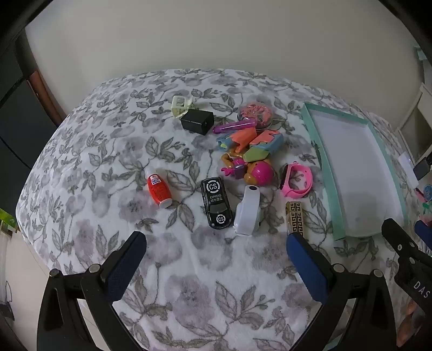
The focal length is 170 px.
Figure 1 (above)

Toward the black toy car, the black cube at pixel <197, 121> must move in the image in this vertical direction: down.
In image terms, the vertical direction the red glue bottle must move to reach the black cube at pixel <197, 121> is up.
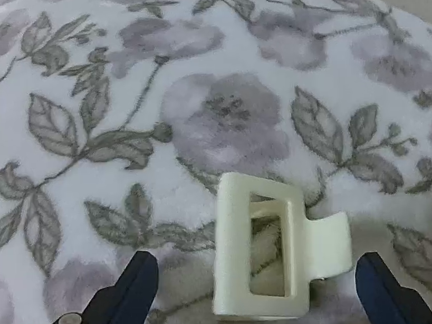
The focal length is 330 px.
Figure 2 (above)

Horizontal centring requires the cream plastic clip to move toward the left.
